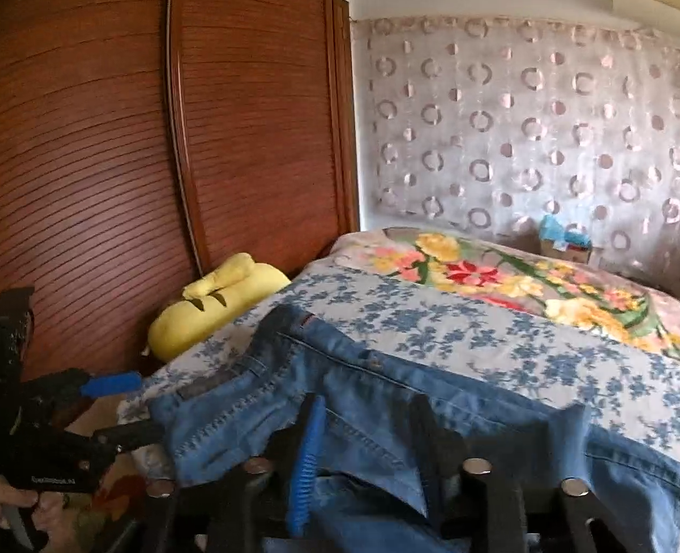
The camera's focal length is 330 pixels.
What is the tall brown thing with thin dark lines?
A wooden wardrobe

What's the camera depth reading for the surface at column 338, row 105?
1.25 m

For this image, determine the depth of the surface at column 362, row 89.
2.03 m

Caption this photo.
Robot grippers are poised over a pair of blue jeans on a bed in a bedroom.

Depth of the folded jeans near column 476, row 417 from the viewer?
0.28 m

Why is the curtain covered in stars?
The curtain isn't covered in stars; it has a pattern of circles and rings.

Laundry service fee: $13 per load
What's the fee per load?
$13

